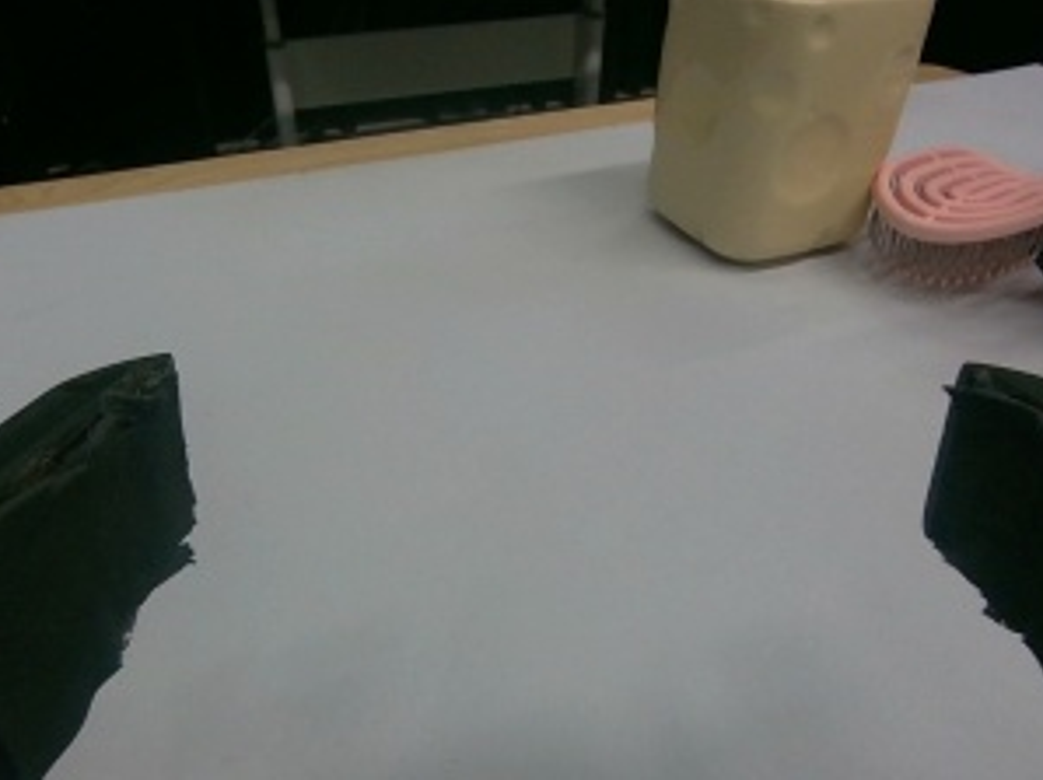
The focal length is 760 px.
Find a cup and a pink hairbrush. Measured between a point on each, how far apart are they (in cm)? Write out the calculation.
Cup: at (792, 43), depth ≈ 27.6 cm
Pink hairbrush: at (967, 211), depth ≈ 29.5 cm
Offset across the image ≈ 9.6 cm
Depth offset = 29.5 - 27.6 = 1.9 cm
Distance = √(offset across the image² + depth offset²) = √(9.6² + 1.9²) = 9.8 cm
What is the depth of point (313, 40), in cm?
162.5
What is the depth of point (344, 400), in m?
0.261
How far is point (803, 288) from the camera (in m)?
0.324
